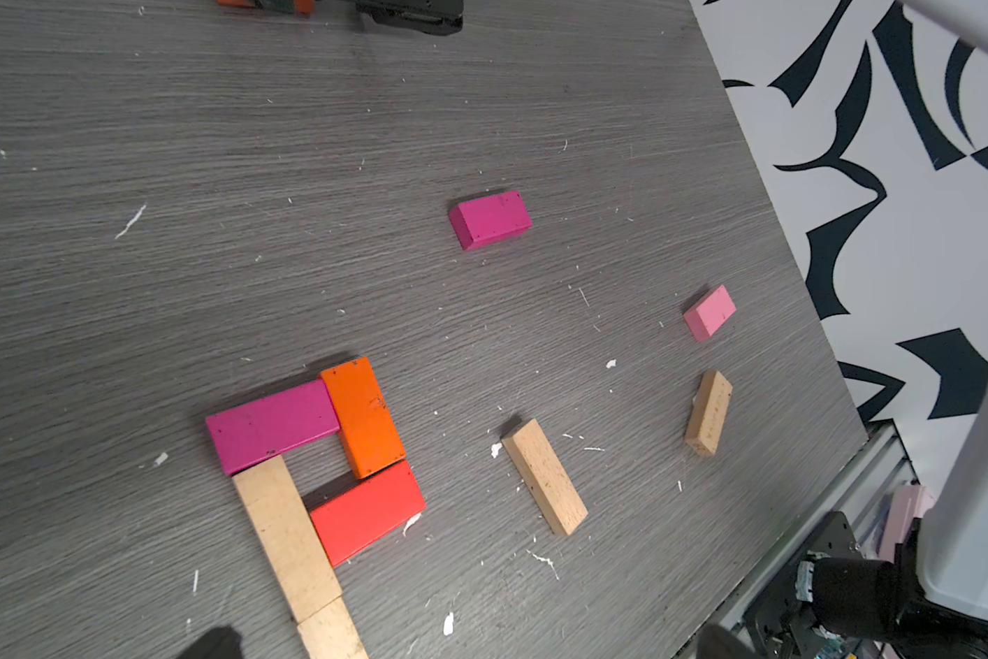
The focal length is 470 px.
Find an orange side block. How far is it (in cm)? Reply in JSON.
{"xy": [364, 418], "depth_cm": 26.6}
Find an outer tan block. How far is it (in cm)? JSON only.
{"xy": [709, 411], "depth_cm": 42.0}
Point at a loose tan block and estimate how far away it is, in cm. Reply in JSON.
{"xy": [546, 476], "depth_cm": 31.8}
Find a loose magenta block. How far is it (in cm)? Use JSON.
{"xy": [490, 221], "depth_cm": 34.2}
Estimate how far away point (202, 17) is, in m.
0.29
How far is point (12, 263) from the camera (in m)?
0.22
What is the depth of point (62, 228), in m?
0.23
